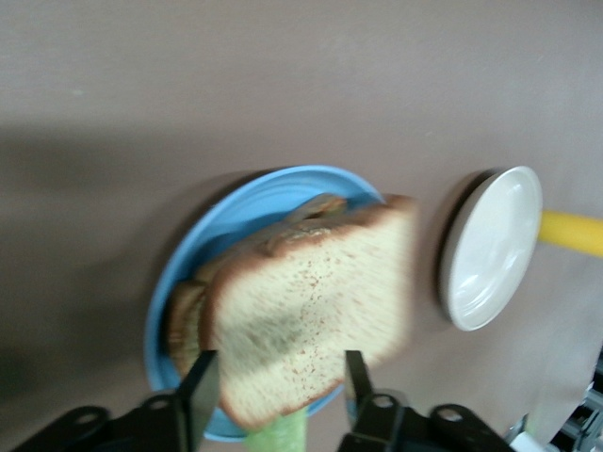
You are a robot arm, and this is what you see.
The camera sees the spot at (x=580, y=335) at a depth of 0.992 meters.
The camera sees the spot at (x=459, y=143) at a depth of 0.372 meters.
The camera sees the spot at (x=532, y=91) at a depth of 0.441 meters.
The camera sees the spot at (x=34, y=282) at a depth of 0.178 meters.
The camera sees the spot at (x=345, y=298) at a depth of 0.226 meters.
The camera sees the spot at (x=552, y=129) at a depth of 0.506 meters.
